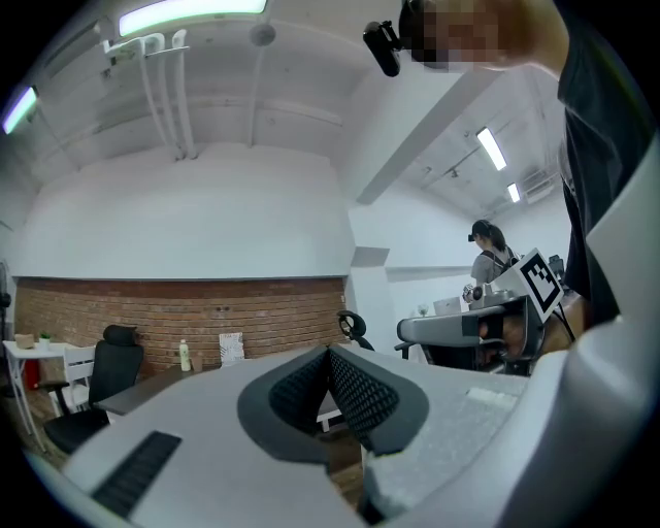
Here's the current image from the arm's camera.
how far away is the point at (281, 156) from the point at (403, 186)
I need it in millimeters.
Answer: It's about 2066 mm.
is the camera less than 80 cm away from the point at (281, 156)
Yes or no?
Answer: no
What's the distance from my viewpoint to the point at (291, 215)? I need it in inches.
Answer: Roughly 57.8 in.
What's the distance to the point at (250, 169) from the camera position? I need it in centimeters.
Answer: Close to 146.1 cm.
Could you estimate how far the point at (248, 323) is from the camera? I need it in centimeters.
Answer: It's 116.8 cm away.
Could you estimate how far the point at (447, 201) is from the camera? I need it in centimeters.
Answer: Maybe 311.1 cm.
